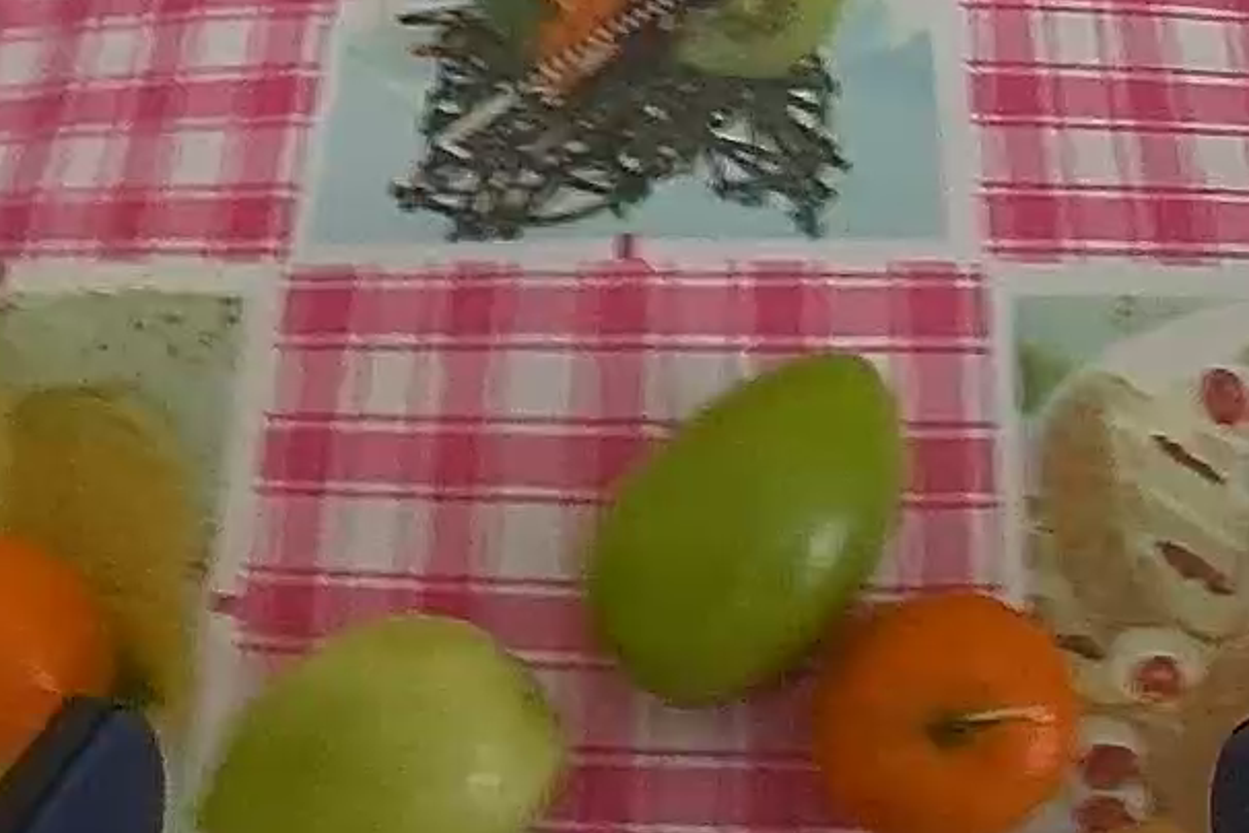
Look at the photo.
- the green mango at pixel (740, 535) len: 5.2 cm
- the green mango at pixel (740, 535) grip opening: 3.4 cm
